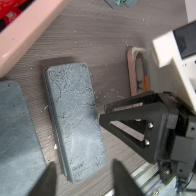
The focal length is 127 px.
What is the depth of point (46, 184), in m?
0.071
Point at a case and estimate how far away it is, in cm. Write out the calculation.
Pixel: (75, 121)
Edges: (64, 64), (86, 179)
Apparent size = sqrt((86 - 64)^2 + (179 - 64)^2) = 117 px
True size ≈ 15.7 cm
Depth = focal length * true size / apparent size = 127 * 15.7 / 117 = 17.0 cm
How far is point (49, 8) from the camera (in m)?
0.121
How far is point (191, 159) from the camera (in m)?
0.122
